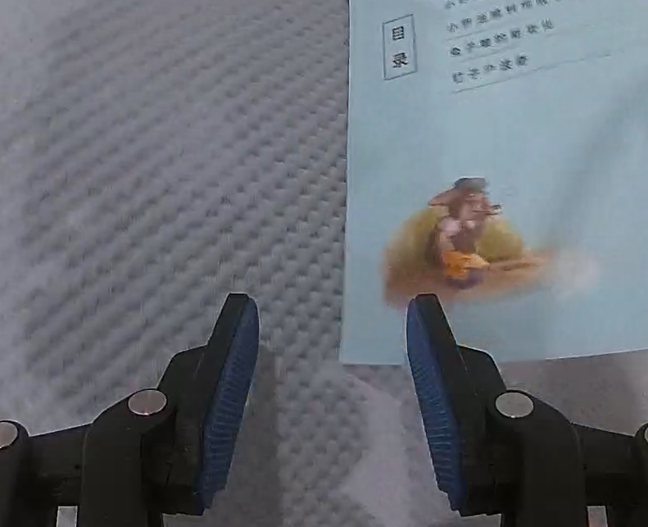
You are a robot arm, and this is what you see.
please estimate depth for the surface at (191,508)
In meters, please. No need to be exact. roughly 0.07m
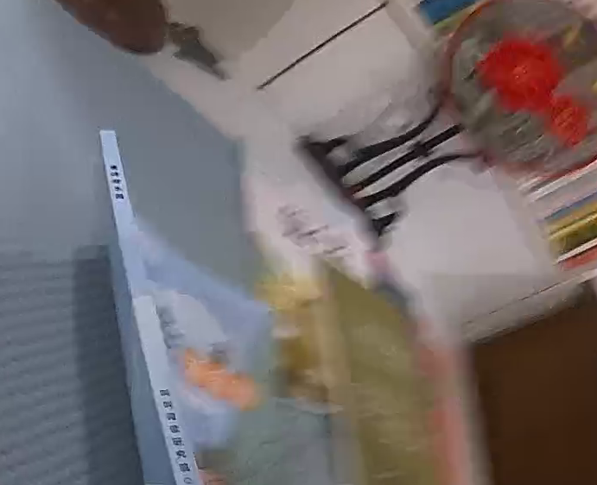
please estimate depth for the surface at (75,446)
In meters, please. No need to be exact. roughly 0.18m
